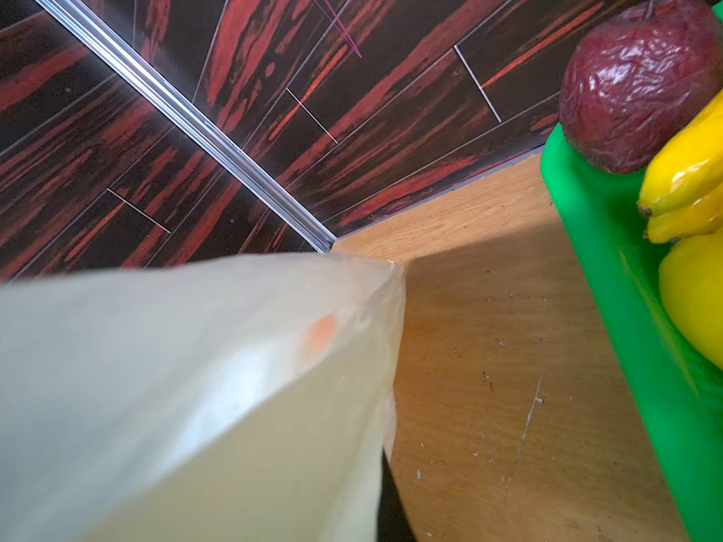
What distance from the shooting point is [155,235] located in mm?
537

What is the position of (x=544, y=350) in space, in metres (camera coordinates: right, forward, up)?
(0.146, 0.245, -0.059)

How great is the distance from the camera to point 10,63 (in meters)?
0.449

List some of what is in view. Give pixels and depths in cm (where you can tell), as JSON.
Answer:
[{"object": "pale film", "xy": [151, 398]}, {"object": "wrinkled dark purple ball", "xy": [643, 84], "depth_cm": 15.5}]

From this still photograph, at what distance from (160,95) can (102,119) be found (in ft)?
0.341

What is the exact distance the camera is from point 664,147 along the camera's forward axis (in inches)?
6.64

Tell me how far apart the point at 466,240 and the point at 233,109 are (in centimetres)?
46.4

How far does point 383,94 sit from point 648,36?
31.3 cm

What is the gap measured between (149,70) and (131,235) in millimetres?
285

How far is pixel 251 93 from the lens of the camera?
19.60 inches

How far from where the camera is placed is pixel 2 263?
1.354ft

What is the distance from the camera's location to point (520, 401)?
23.6cm

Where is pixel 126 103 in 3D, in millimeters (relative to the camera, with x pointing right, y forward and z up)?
(-425, 539, 283)

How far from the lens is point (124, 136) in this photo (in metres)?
0.530

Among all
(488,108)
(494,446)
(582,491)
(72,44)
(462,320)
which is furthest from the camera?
(72,44)

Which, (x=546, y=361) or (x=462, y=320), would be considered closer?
(x=546, y=361)

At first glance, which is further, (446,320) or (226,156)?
(226,156)

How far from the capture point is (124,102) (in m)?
0.537
